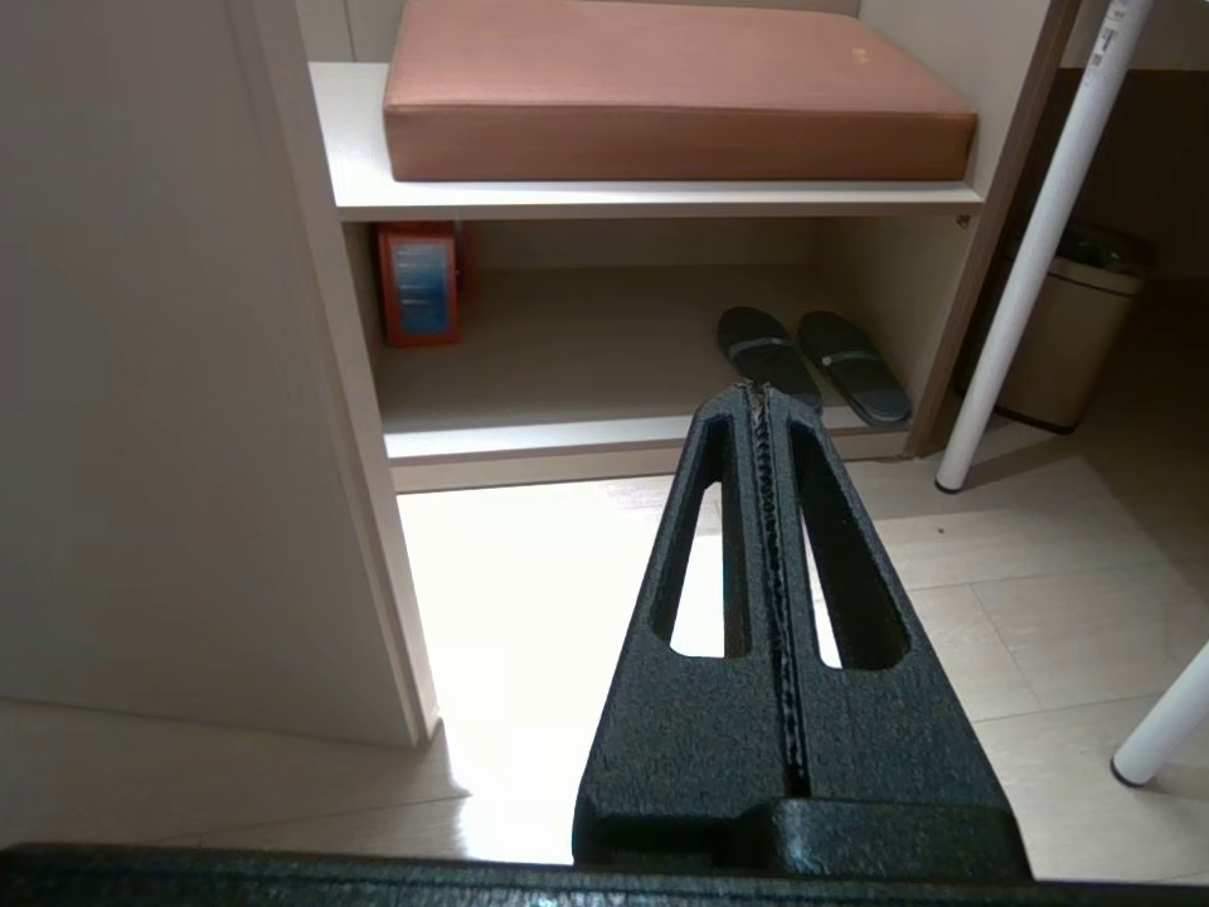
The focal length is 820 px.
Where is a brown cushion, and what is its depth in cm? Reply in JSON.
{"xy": [673, 88], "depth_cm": 94.2}
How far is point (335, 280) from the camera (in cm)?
53.0
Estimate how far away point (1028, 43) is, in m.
0.902
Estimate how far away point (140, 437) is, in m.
0.592
